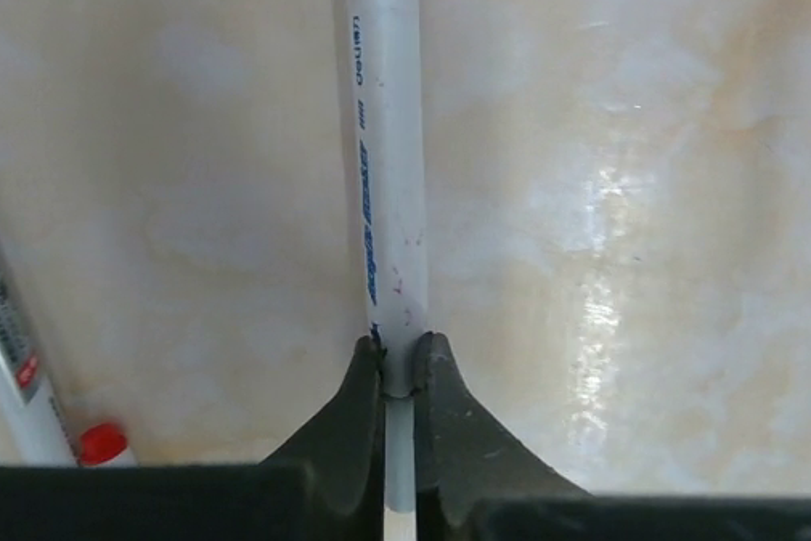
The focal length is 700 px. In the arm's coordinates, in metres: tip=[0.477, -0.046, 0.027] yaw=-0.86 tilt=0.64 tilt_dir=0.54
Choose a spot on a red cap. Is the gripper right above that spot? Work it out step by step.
Red cap: pixel (100, 439)
Spot straight below the gripper: (404, 341)
Gap right in the picture ≈ -0.066 m
Gap up in the picture ≈ -0.018 m
Picture right, in the arm's axes = (cos(yaw), sin(yaw)) = (cos(-0.86), sin(-0.86)) = (0.652, -0.758)
Picture up, in the arm's axes = (-sin(yaw), cos(yaw)) = (0.758, 0.652)
Move = gap right * picture right + gap up * picture up = -0.066 * (0.652, -0.758) + (-0.018) * (0.758, 0.652) = (-0.057, 0.038) m
Target = tip + move = (0.477, -0.046) + (-0.057, 0.038) = (0.420, -0.008) m
Distance to move = sqrt((-0.057)^2 + 0.038^2) = 0.069 m
Lined up (within 0.02 m)? 0.069 >= 0.02, so no
